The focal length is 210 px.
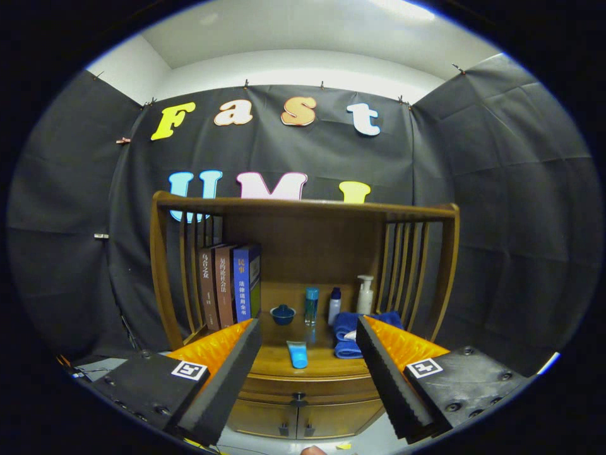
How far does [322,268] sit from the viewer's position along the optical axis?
65.7 cm

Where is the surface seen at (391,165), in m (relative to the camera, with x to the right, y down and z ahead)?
(0.479, -0.394, 1.008)

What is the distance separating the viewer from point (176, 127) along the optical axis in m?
0.986

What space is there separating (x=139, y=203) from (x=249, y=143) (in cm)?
74.9

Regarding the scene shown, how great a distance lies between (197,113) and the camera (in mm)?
1014

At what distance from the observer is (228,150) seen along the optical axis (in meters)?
1.001

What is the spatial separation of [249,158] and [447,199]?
1051mm

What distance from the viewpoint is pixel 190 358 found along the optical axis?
74 millimetres

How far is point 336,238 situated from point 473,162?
2.614ft

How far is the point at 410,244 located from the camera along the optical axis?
487 mm

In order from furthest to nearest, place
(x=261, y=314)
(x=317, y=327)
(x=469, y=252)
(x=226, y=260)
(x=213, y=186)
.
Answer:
(x=213, y=186) > (x=469, y=252) > (x=261, y=314) > (x=317, y=327) > (x=226, y=260)

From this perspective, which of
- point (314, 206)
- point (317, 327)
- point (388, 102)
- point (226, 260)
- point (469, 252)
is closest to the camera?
point (314, 206)

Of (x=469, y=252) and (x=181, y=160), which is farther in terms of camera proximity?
(x=181, y=160)

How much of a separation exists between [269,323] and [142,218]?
972mm

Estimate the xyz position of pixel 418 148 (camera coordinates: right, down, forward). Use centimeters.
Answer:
(69.5, -55.7, 102.8)

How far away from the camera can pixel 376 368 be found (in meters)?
0.082

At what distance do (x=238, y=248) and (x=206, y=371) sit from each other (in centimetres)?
46.5

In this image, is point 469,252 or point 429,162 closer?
point 469,252

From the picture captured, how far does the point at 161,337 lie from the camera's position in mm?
933

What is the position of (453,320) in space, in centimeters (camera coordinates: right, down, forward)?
(69.7, 48.3, 67.3)

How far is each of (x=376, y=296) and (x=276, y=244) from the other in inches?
15.55

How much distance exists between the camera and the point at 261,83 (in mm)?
1125

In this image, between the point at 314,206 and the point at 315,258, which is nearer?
the point at 314,206
